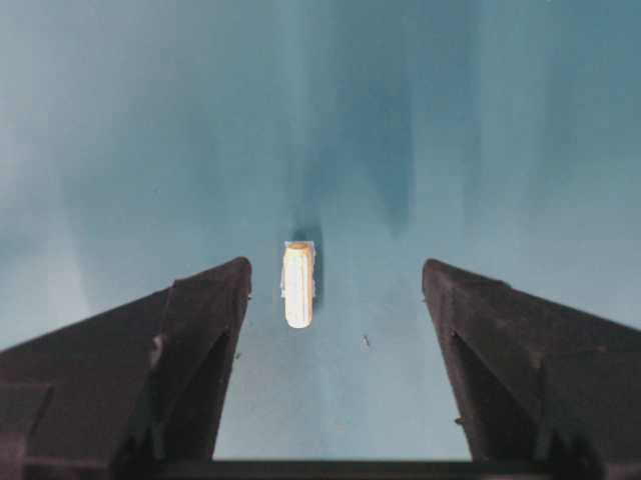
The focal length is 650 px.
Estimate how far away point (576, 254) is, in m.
0.186
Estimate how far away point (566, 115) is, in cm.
17.4
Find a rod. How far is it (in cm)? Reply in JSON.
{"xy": [297, 285], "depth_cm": 18.3}
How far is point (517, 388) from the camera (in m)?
0.102
